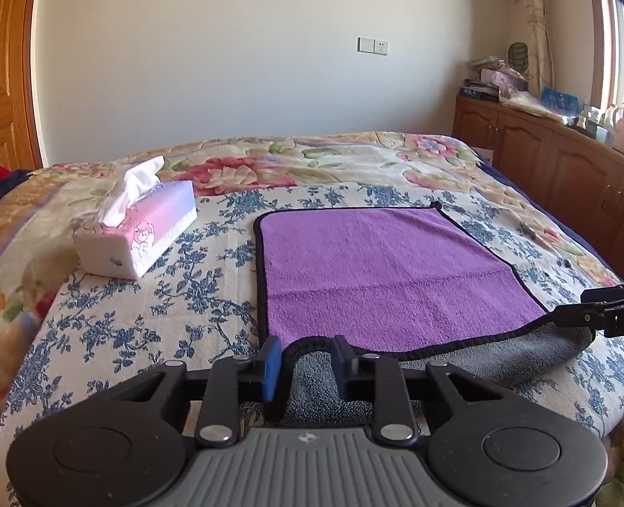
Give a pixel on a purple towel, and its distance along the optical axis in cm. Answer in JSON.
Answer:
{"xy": [379, 275], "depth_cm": 29.3}

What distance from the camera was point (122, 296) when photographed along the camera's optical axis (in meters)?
0.257

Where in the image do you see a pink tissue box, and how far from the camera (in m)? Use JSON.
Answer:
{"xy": [141, 234], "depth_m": 0.277}

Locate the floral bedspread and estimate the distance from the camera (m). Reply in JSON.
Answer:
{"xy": [141, 316], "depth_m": 0.236}

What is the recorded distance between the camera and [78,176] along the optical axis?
1.993 ft

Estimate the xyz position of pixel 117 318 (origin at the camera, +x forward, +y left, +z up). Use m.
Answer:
(0.231, 0.175, -0.056)

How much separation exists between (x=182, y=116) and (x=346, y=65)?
896 mm

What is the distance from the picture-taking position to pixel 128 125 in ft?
4.321

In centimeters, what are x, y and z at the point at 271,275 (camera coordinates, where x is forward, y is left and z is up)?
(29.0, 3.9, -2.1)

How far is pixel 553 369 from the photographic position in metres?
0.188

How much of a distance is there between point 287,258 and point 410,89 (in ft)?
5.384

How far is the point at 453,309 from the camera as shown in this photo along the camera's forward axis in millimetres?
254

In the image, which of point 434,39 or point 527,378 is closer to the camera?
point 527,378

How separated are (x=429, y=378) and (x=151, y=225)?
30.2cm

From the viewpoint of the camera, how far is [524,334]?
215 mm

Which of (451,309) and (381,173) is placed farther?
(381,173)

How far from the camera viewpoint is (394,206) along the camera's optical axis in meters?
0.474

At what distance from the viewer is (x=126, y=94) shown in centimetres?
122.7

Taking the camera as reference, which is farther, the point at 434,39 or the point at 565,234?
the point at 434,39

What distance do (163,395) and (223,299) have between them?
19.7 centimetres
